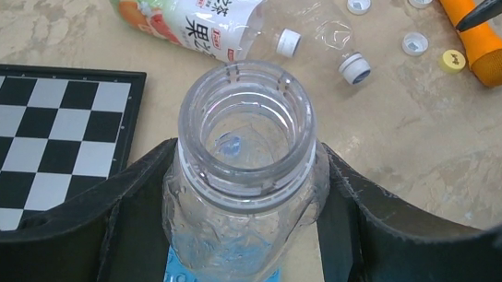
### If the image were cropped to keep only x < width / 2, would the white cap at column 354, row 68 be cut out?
Yes.

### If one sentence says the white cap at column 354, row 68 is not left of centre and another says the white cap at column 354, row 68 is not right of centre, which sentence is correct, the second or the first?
The first.

